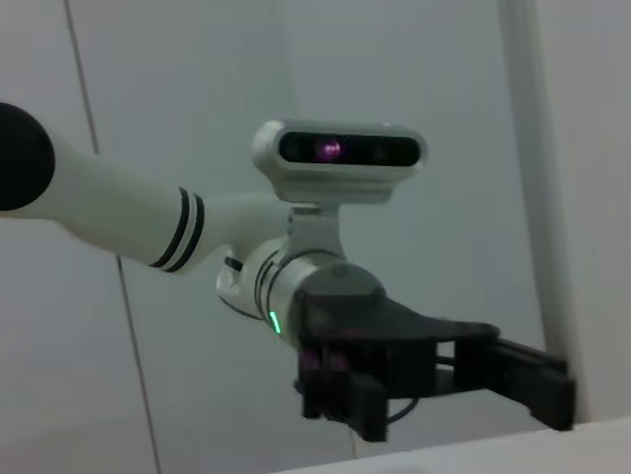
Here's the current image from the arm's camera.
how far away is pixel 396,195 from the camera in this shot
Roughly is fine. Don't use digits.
Five feet
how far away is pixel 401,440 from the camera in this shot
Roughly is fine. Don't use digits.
Five feet
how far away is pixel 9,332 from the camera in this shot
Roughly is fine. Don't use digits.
Five feet
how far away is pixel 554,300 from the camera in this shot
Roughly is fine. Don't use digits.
Five feet
